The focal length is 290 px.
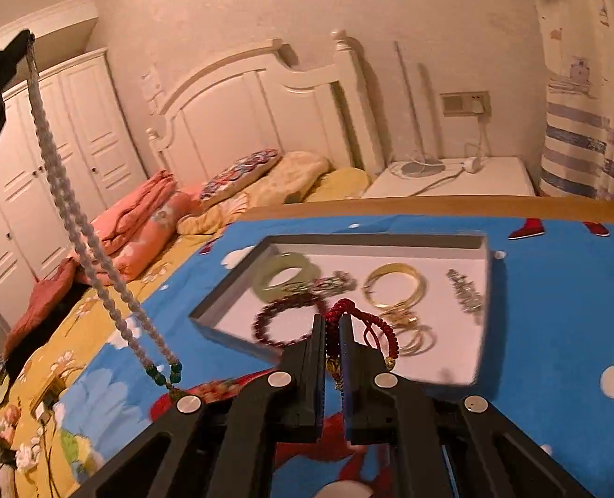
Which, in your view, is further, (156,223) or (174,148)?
(174,148)

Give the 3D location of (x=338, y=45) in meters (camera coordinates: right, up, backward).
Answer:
(0.097, 0.730, -0.840)

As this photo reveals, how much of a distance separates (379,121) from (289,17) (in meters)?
0.587

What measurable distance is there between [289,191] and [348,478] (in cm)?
92.5

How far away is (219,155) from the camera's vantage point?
1.498 m

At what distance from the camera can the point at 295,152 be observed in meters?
1.170

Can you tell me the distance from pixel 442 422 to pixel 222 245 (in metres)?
0.488

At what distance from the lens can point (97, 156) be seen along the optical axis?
174.0 cm

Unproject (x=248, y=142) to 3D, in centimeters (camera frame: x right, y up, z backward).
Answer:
(-29.9, 52.7, -134.8)

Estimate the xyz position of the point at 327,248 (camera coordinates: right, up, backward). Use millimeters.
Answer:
(26, 1, -366)

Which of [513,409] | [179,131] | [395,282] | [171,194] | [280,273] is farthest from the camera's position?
[179,131]

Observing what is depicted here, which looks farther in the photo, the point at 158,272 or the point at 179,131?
the point at 179,131

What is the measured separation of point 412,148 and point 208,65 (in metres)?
1.022

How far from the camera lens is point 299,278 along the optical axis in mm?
321

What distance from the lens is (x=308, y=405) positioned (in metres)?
0.068

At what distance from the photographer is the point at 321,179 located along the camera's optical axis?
3.631 ft

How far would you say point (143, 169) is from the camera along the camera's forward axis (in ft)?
6.866

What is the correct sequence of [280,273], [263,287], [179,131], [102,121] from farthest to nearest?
1. [102,121]
2. [179,131]
3. [280,273]
4. [263,287]

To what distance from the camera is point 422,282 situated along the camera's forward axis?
270 mm

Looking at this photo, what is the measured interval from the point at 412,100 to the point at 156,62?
5.169 ft

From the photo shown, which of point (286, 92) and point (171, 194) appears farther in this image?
point (171, 194)

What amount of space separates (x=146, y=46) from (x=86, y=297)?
5.121ft

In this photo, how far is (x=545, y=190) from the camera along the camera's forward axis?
552 mm
